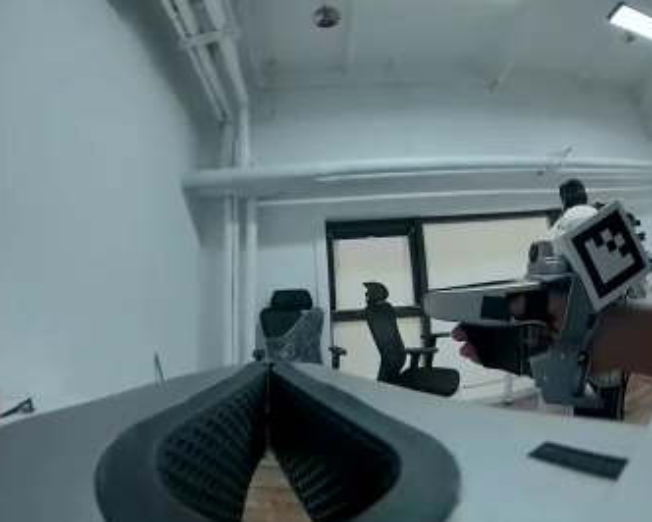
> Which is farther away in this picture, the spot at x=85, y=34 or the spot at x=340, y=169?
spot at x=340, y=169
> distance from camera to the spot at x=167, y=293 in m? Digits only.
1.87
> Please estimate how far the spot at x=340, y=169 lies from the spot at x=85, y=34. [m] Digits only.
1.85
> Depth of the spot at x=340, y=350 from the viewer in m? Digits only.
2.13
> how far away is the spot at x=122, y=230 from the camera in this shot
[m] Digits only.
1.34
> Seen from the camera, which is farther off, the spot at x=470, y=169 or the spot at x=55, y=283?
spot at x=470, y=169
